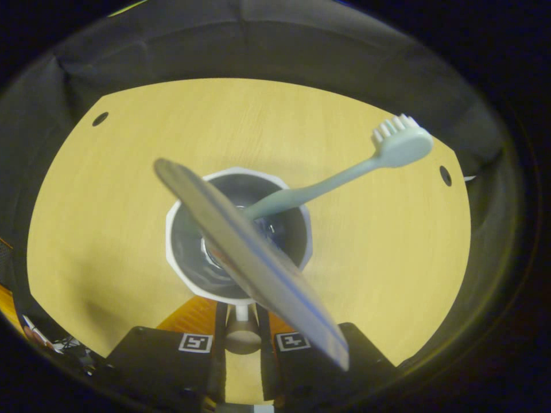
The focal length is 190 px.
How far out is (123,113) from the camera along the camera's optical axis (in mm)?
246

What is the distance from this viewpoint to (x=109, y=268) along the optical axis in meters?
0.161

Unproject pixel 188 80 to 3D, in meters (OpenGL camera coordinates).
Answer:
(-0.179, 0.338, -0.293)

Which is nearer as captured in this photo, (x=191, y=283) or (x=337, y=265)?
(x=191, y=283)

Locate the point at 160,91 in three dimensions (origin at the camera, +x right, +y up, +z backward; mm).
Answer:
(-240, 305, -275)

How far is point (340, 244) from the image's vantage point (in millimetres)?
218

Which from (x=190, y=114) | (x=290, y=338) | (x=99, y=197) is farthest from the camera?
(x=190, y=114)

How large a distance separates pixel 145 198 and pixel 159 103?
0.796 feet

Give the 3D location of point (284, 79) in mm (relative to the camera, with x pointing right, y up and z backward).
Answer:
(40, 333, -331)

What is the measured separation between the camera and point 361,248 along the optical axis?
8.57 inches

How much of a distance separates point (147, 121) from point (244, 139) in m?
0.195

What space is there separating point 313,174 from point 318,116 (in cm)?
14.1

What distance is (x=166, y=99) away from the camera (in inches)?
10.44

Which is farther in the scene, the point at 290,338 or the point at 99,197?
the point at 99,197

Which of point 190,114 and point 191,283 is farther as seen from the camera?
point 190,114

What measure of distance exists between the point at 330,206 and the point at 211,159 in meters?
0.173

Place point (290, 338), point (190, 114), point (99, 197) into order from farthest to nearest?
point (190, 114)
point (99, 197)
point (290, 338)

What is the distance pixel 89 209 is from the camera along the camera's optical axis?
179 mm

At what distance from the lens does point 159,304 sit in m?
0.159

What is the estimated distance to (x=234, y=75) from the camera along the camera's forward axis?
323 millimetres

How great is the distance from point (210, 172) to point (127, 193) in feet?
0.421

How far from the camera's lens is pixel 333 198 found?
237mm

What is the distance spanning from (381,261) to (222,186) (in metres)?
0.234
